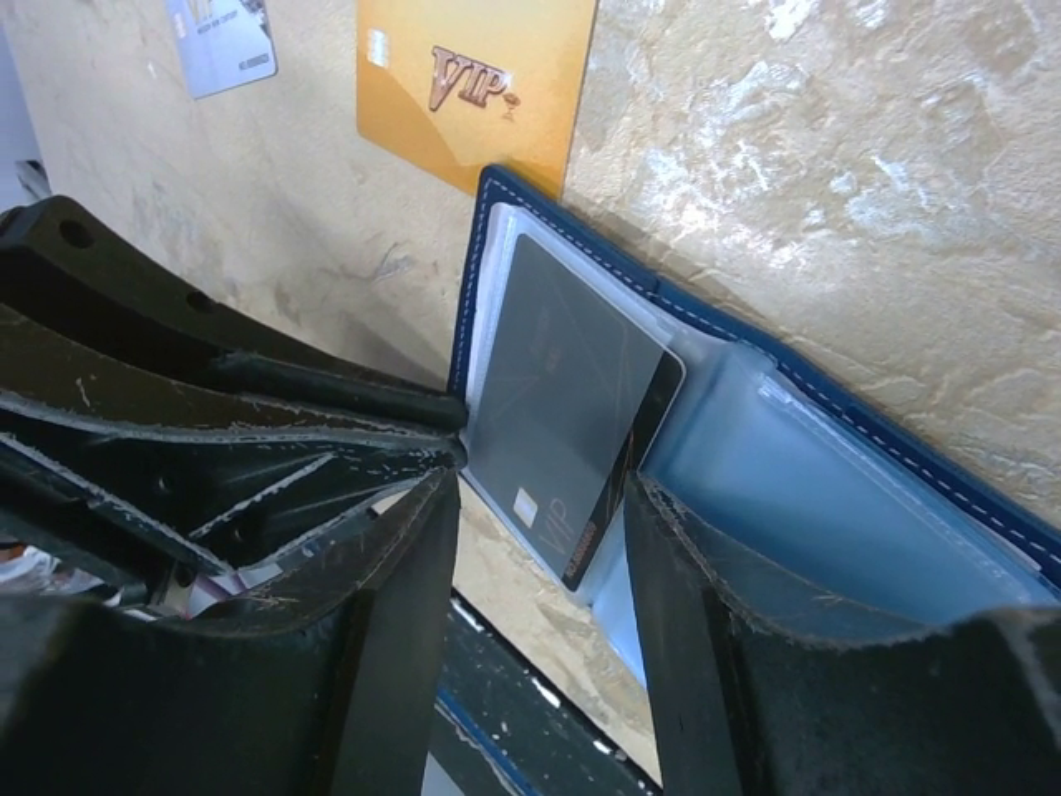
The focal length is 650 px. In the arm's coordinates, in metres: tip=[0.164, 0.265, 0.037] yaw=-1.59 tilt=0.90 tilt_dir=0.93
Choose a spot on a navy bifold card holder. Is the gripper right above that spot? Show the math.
Navy bifold card holder: pixel (594, 373)
Where the gripper would land: (587, 462)
Gap right in the image ≈ 0.003 m
Gap up in the image ≈ 0.024 m
Image right, in the arm's axes = (cos(yaw), sin(yaw)) = (cos(-1.59), sin(-1.59)) = (-0.019, -1.000)
Image up, in the arm's axes = (-sin(yaw), cos(yaw)) = (1.000, -0.019)
Move = gap right * image right + gap up * image up = 0.003 * (-0.019, -1.000) + 0.024 * (1.000, -0.019) = (0.024, -0.003) m
New position = tip + move = (0.164, 0.265) + (0.024, -0.003) = (0.188, 0.262) m
Distance to move = sqrt(0.024^2 + (-0.003)^2) = 0.024 m
Lined up (within 0.02 m)? 0.024 >= 0.02, so no
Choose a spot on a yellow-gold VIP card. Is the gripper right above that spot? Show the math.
Yellow-gold VIP card: pixel (469, 83)
Where the gripper would land: (587, 462)
Gap right in the image ≈ -0.045 m
Gap up in the image ≈ 0.086 m
Image right, in the arm's axes = (cos(yaw), sin(yaw)) = (cos(-1.59), sin(-1.59)) = (-0.019, -1.000)
Image up, in the arm's axes = (-sin(yaw), cos(yaw)) = (1.000, -0.019)
Move = gap right * image right + gap up * image up = -0.045 * (-0.019, -1.000) + 0.086 * (1.000, -0.019) = (0.087, 0.043) m
New position = tip + move = (0.164, 0.265) + (0.087, 0.043) = (0.251, 0.308) m
Distance to move = sqrt(0.087^2 + 0.043^2) = 0.097 m
Lined up (within 0.02 m)? 0.097 >= 0.02, so no
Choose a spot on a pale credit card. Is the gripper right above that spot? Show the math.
Pale credit card: pixel (222, 33)
Where the gripper would land: (587, 462)
Gap right in the image ≈ -0.183 m
Gap up in the image ≈ 0.110 m
Image right, in the arm's axes = (cos(yaw), sin(yaw)) = (cos(-1.59), sin(-1.59)) = (-0.019, -1.000)
Image up, in the arm's axes = (-sin(yaw), cos(yaw)) = (1.000, -0.019)
Move = gap right * image right + gap up * image up = -0.183 * (-0.019, -1.000) + 0.110 * (1.000, -0.019) = (0.113, 0.181) m
New position = tip + move = (0.164, 0.265) + (0.113, 0.181) = (0.277, 0.446) m
Distance to move = sqrt(0.113^2 + 0.181^2) = 0.213 m
Lined up (within 0.02 m)? 0.213 >= 0.02, so no
